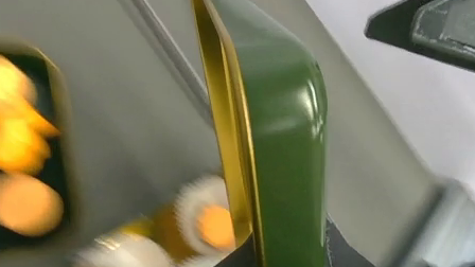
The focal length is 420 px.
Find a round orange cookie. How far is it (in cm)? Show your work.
Location: (17, 200)
Edge pixels: (9, 228), (33, 177)
Size in pixels = √((33 − 9)² + (228 − 177)²) = 56 px
Actual size ≈ 4.2 cm
Depth = focal length × actual size / size in pixels = 420 × 4.2 / 56 = 31.5 cm
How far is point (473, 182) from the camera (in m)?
0.702
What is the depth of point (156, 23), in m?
0.467
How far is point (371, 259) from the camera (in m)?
0.533
